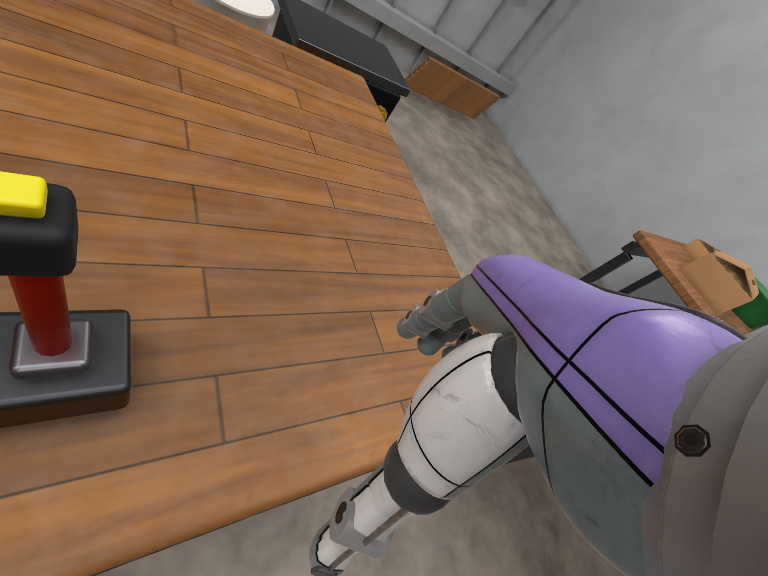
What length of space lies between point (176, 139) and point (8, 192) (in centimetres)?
50.0

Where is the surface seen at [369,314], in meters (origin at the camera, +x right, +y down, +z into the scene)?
(-0.025, 0.046, 0.619)

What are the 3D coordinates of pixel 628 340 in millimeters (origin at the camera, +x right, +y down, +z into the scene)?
(42, 9, 61)

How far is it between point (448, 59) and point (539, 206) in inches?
75.96

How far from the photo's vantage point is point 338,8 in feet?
10.89

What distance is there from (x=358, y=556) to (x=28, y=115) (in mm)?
1380

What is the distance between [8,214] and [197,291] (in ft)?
1.01

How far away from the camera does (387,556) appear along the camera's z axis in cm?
122.3

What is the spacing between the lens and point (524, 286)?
0.10 metres

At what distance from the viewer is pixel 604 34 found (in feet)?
12.38

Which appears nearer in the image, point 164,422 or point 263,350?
point 164,422

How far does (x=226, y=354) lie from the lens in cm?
45.3

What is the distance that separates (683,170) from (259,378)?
418.6 cm

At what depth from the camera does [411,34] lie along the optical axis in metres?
3.59

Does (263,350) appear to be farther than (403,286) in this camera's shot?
No

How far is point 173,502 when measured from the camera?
0.35 metres

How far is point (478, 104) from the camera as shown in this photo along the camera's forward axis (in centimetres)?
399.2

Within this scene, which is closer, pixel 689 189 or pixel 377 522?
pixel 377 522

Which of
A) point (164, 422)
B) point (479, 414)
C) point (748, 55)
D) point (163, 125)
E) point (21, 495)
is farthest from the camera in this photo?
point (748, 55)

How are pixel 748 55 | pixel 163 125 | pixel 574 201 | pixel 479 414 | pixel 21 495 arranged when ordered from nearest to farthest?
1. pixel 479 414
2. pixel 21 495
3. pixel 163 125
4. pixel 748 55
5. pixel 574 201

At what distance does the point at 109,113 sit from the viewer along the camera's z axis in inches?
21.94

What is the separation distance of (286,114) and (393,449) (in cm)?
86.6

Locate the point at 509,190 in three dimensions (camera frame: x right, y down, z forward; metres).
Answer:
(1.342, -1.043, 3.798)
